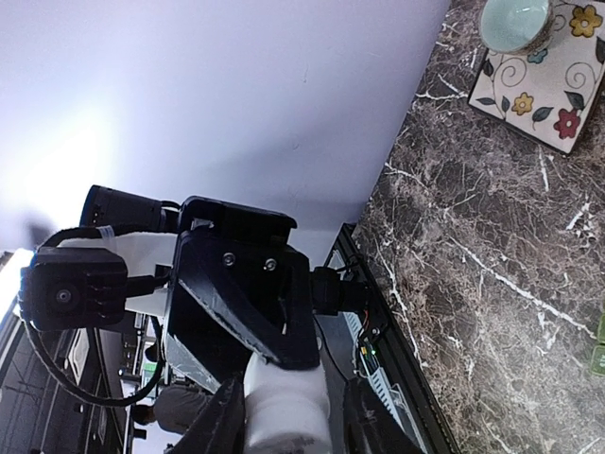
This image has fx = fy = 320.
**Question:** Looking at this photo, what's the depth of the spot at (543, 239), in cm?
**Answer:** 29.9 centimetres

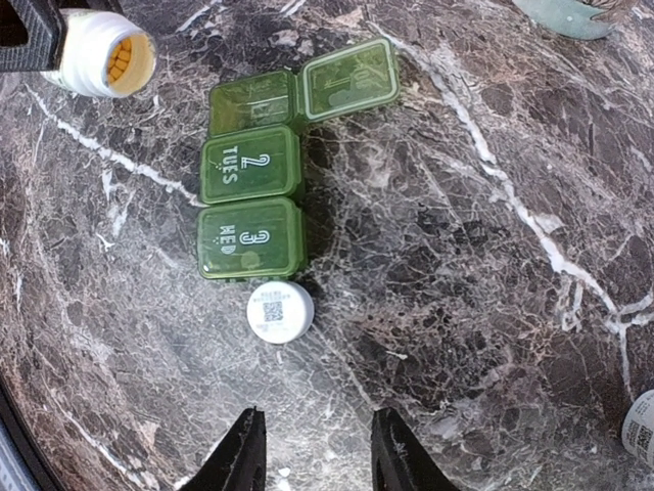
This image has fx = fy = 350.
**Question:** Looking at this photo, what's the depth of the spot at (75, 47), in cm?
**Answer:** 7.6 centimetres

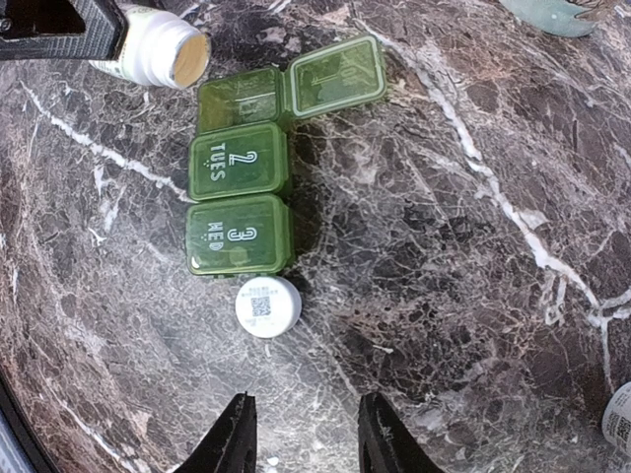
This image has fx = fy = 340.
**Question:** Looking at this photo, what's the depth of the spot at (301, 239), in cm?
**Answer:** 14.4 centimetres

